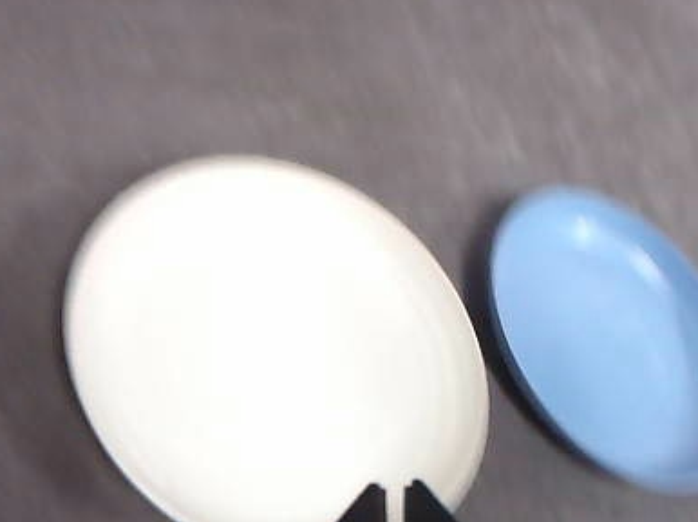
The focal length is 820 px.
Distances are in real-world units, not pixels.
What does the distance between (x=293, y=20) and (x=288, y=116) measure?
0.08 m

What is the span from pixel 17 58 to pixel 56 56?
0.02 m

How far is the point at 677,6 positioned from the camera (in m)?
0.83

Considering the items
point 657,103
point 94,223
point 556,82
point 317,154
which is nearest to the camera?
point 94,223

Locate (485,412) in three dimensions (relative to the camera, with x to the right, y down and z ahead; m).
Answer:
(0.070, 0.078, 0.416)

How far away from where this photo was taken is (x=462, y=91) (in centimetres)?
57.8

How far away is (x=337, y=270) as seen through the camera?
0.43 meters

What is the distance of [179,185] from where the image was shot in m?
0.40

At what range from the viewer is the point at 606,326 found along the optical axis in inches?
20.24

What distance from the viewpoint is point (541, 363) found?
1.522 feet

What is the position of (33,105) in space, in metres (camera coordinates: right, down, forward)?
(-0.148, -0.073, 0.404)

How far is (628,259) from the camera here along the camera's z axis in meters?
0.56

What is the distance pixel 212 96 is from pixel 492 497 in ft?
0.86

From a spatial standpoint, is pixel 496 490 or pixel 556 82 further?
pixel 556 82

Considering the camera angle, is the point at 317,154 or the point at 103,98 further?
the point at 317,154

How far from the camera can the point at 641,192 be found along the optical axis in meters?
0.62

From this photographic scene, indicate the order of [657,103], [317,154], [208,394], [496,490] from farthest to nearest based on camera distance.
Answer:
[657,103], [317,154], [496,490], [208,394]

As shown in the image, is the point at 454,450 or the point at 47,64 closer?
the point at 454,450

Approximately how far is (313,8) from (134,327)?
27.7 centimetres

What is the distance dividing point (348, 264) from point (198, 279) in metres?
0.09

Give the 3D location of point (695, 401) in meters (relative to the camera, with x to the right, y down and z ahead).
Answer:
(0.222, 0.090, 0.512)

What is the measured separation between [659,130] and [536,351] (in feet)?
1.01

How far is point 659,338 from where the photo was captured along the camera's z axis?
1.749ft
